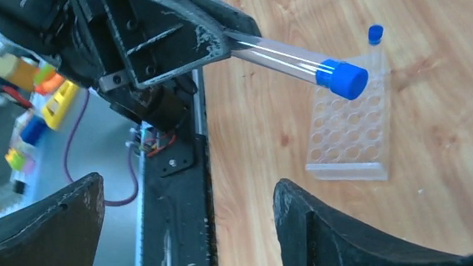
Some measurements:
Query: If the camera rolled a full turn around its lens axis, which side of the image would the blue cap @ (377, 29) be on, right or left?
Result: Right
Query: Laying a cloth over one half of the frame, right or left, which half leaves the blue cap @ (377, 29) uncovered?
Result: Left
